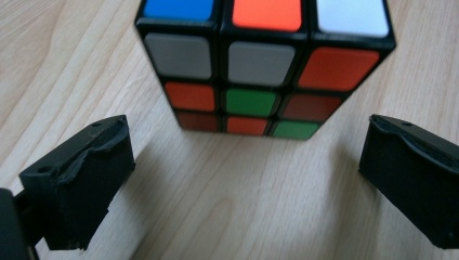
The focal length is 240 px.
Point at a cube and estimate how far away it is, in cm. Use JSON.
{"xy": [260, 65], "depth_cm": 5.2}
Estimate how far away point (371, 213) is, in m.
0.087
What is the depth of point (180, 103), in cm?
7.2
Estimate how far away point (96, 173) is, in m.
0.065
